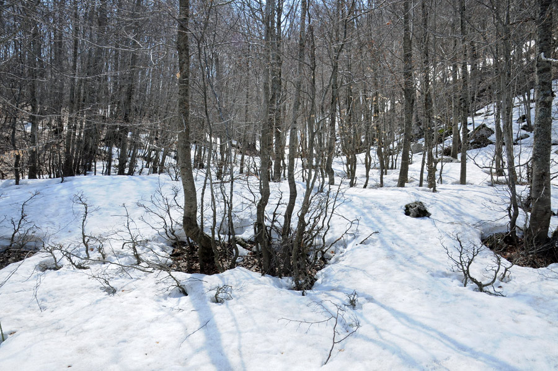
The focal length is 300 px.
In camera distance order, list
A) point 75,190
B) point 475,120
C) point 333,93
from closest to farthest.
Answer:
point 333,93 < point 75,190 < point 475,120

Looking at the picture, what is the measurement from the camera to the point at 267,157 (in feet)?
17.3

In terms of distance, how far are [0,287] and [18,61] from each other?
28.6 feet

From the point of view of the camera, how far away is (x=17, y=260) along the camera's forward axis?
5363 mm

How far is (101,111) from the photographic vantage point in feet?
44.5

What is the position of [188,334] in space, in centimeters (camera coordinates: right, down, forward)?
(-98, 162, 329)

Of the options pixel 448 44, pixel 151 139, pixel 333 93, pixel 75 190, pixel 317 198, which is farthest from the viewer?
pixel 151 139

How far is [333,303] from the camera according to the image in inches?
154

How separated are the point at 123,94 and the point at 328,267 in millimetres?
12280

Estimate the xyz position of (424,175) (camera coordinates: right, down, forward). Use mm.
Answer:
(5861, -387, 12211)

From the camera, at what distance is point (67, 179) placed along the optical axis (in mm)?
9469

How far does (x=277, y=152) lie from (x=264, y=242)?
18.6 feet

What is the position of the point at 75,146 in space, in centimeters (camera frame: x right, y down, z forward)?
(-890, -172, 1324)

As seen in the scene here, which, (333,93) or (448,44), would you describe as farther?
(448,44)

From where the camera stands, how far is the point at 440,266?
183 inches

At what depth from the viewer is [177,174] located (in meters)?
10.3

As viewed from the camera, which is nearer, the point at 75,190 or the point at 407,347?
the point at 407,347

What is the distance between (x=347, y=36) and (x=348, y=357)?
5.79m

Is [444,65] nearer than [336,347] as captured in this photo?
No

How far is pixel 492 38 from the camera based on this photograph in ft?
27.0

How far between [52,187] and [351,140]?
8.92 metres

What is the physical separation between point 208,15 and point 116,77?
11.0m

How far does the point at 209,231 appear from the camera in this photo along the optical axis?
252 inches
